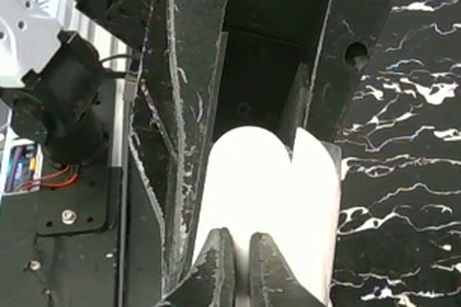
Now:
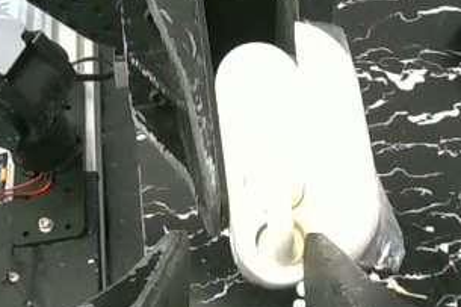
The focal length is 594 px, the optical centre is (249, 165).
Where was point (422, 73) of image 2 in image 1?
[452, 87]
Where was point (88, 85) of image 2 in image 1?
[119, 82]
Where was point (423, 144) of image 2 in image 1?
[448, 160]
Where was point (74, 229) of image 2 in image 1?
[96, 222]
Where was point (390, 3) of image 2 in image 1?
[426, 14]
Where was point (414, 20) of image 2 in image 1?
[449, 33]
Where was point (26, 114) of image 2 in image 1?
[55, 110]
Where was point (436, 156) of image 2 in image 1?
[459, 173]
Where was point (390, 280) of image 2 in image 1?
[403, 296]
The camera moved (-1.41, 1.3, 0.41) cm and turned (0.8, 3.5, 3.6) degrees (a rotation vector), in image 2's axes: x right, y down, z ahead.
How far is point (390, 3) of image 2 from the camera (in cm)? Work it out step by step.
Same point in image 1: (426, 14)
Lens distortion: small
Without the rotation = (426, 14) rotated by (-0.8, -3.5, -3.6) degrees = (377, 16)
Disparity in x = 377 - 390 = -13 px
Pixels from centre = 377 - 249 = 128 px
Depth = (focal length * move right - pixels from centre * move ahead) / disparity = (594 * (-1.41) - 128 * 0.41) / (-13) = (-837.54 - 52.48) / (-13) = -890.02 / (-13) = 68.5 cm
